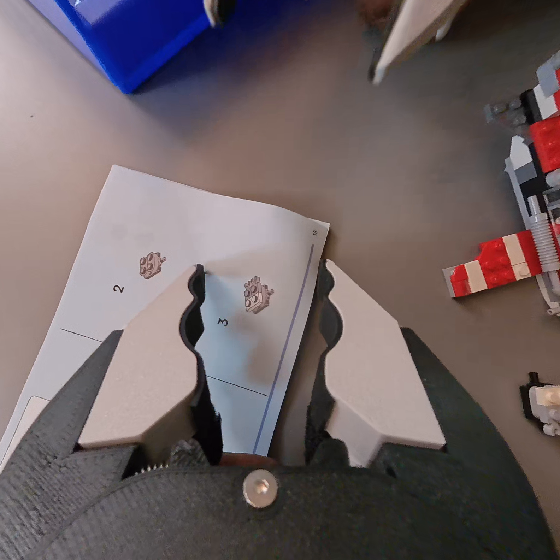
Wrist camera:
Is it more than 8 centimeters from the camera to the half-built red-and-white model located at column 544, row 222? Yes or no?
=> yes
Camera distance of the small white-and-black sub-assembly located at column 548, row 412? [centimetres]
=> Depth: 14.1 centimeters.
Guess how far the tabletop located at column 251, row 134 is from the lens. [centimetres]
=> Estimated at 17.0 centimeters.
